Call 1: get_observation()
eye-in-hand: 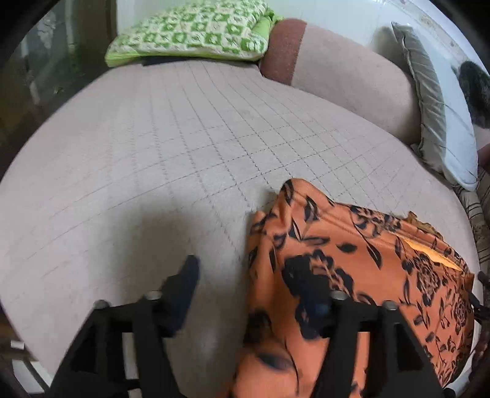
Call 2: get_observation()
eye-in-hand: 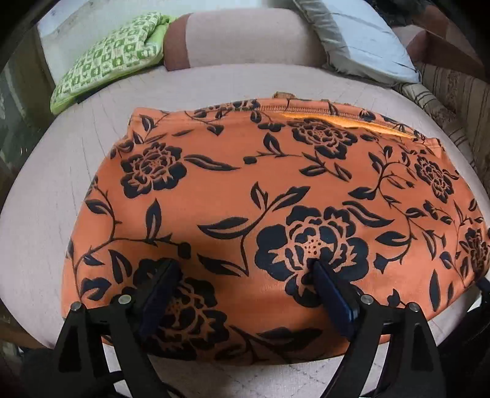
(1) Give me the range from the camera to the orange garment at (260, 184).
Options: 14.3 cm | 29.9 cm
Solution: 14.3 cm
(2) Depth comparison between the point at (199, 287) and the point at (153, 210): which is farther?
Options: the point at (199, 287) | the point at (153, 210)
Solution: the point at (153, 210)
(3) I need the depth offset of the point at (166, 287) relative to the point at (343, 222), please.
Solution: -3.1 cm
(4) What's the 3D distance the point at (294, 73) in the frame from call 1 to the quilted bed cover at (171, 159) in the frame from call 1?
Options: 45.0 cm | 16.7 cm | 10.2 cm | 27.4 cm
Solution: 45.0 cm
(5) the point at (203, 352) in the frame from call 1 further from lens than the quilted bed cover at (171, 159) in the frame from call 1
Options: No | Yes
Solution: No
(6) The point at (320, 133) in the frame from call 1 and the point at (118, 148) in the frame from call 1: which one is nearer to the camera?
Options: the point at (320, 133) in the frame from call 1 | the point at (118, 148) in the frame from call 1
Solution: the point at (118, 148) in the frame from call 1
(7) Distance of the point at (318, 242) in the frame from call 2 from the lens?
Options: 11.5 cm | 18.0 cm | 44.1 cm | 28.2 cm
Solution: 11.5 cm
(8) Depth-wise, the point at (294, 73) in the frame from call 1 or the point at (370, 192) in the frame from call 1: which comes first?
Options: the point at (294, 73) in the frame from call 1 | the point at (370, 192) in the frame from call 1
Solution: the point at (370, 192) in the frame from call 1
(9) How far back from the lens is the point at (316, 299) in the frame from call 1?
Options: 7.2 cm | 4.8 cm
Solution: 7.2 cm
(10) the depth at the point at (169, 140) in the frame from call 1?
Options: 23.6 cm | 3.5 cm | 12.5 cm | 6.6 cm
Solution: 23.6 cm
